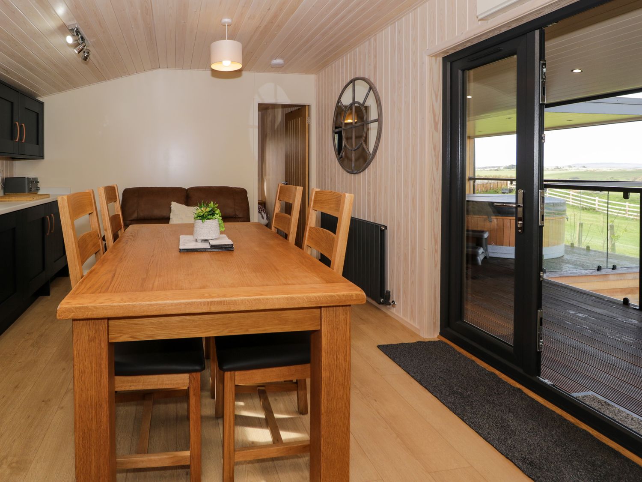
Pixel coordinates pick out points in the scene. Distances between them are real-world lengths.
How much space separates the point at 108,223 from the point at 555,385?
7.97ft

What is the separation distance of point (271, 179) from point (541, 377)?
611 centimetres

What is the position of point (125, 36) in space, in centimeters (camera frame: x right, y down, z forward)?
(-157, -164, 396)

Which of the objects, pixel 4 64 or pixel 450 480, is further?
pixel 4 64

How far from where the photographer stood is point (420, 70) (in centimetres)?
338

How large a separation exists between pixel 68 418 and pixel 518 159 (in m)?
2.57

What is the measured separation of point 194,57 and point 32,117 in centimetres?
174

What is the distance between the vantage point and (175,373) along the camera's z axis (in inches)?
63.5

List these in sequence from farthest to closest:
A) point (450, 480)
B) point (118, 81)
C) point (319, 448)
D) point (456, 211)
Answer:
1. point (118, 81)
2. point (456, 211)
3. point (450, 480)
4. point (319, 448)

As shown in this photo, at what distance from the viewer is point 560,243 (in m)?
4.31

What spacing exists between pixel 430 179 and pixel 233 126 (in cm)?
320

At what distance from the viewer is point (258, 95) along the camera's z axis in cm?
582

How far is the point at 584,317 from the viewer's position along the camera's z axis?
3.89 meters

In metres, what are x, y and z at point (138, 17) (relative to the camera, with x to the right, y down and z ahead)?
(-1.31, -1.60, 3.53)

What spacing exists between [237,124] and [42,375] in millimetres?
3784

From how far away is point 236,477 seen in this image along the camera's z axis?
1.82 m

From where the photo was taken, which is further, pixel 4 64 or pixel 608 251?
pixel 608 251

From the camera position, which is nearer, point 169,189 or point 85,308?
point 85,308

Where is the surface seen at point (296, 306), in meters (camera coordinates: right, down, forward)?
(-0.07, 0.18, 1.34)

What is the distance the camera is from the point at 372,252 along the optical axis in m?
4.04

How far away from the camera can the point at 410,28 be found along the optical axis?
351 centimetres

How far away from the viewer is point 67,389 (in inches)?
101

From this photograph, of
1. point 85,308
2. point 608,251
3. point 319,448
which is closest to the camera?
point 85,308
